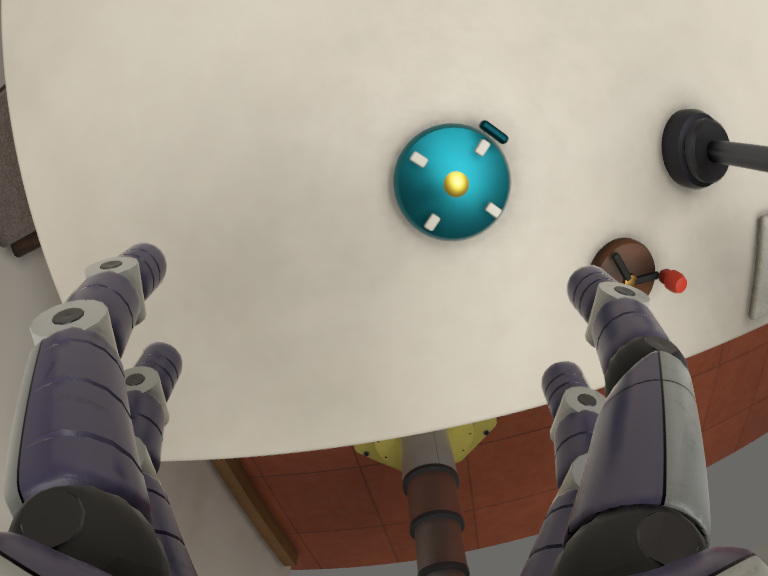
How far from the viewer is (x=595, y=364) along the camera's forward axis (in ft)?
1.605

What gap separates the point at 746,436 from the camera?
1665mm

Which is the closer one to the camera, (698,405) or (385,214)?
(385,214)

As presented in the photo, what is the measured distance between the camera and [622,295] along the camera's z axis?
14.9 cm

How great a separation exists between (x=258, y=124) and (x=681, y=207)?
52.8 centimetres

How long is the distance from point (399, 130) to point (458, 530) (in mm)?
956

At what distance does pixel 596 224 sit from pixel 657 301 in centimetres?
16.1

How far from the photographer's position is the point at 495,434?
1507 millimetres

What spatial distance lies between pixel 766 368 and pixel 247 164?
263.2 centimetres

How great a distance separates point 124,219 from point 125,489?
463mm

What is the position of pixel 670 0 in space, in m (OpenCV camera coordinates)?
(0.364, -0.365, 0.315)

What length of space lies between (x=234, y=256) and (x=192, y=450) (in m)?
0.335

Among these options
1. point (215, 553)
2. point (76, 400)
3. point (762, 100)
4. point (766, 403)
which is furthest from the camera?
point (766, 403)

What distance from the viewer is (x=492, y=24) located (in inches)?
13.55

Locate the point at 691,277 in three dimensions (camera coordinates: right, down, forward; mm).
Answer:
(437, -15, 446)

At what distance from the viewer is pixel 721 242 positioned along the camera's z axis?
428 millimetres

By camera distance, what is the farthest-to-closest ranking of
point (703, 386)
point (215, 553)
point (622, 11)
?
point (703, 386) → point (215, 553) → point (622, 11)

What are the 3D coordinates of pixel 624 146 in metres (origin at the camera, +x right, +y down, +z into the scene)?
(0.283, -0.167, 0.388)

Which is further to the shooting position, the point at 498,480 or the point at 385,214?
the point at 498,480

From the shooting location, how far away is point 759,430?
166.2 cm

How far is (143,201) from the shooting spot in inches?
15.90

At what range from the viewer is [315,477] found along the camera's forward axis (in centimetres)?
158.1

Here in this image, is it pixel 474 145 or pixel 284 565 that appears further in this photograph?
pixel 284 565
